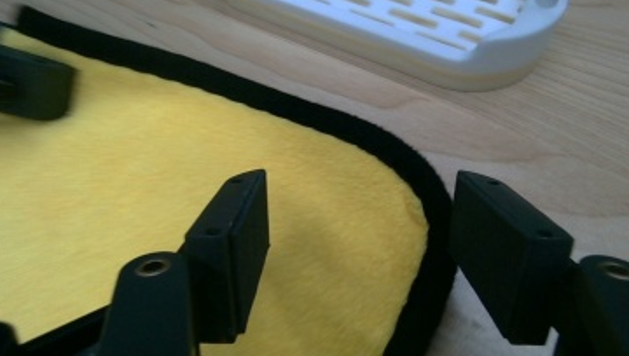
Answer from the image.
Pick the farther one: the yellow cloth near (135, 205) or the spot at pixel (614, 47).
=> It would be the spot at pixel (614, 47).
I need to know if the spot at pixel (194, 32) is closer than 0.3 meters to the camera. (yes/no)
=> Yes.
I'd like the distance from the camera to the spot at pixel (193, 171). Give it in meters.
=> Close to 0.136 meters.
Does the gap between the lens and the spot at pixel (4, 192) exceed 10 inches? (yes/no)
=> No.
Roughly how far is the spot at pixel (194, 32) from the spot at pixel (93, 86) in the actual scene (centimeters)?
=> approx 5.6 centimeters
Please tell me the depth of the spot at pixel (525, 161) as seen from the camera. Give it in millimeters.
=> Close to 134 millimeters.
